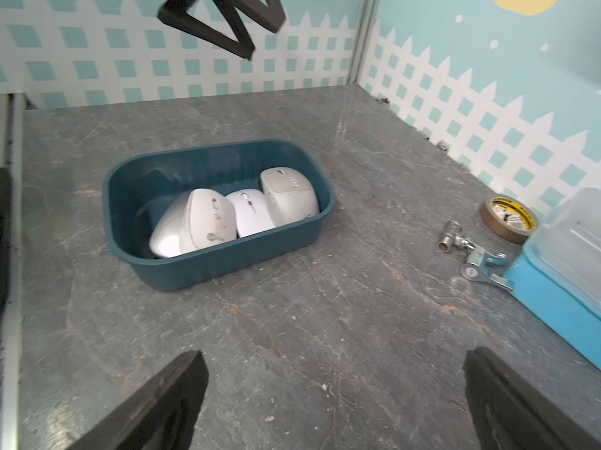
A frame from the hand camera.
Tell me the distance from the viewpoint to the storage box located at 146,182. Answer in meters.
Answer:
0.361 meters.
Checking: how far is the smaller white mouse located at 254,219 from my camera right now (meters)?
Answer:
0.364 meters.
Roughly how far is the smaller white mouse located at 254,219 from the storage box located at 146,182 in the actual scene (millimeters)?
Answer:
147 millimeters.
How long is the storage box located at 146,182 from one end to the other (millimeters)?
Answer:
255 millimeters.
